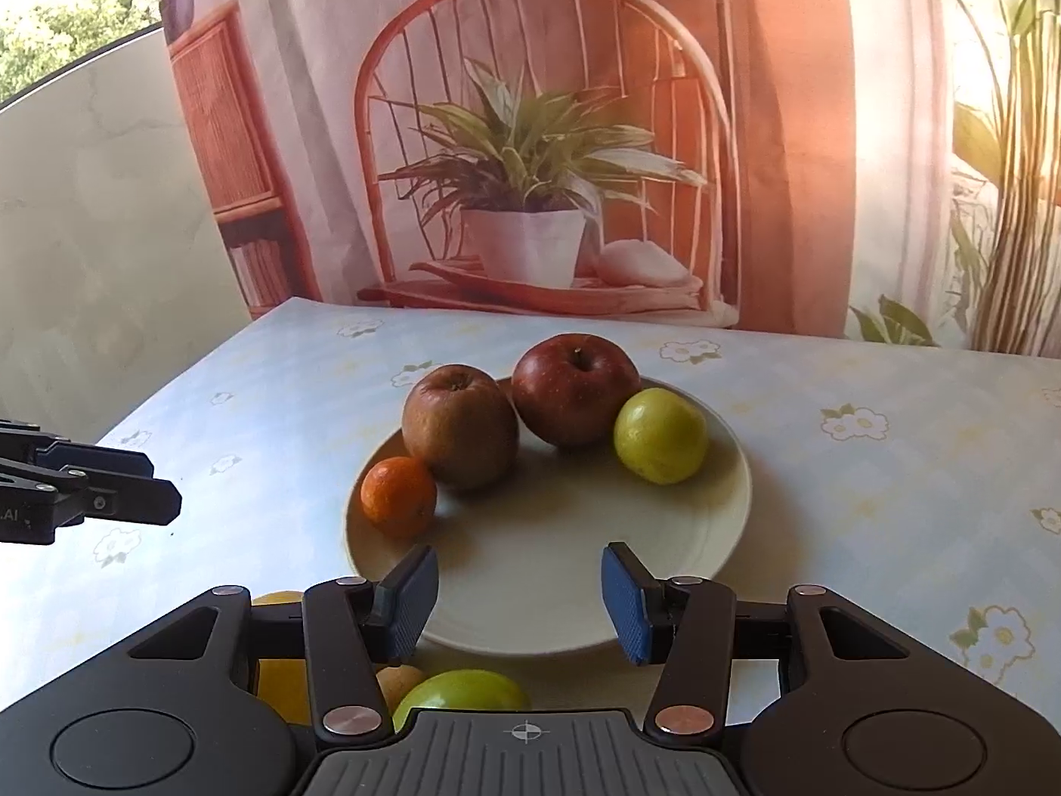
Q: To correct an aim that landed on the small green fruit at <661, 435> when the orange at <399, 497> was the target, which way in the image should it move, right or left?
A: left
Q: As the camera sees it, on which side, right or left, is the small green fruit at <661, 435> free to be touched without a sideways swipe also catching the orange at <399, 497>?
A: right
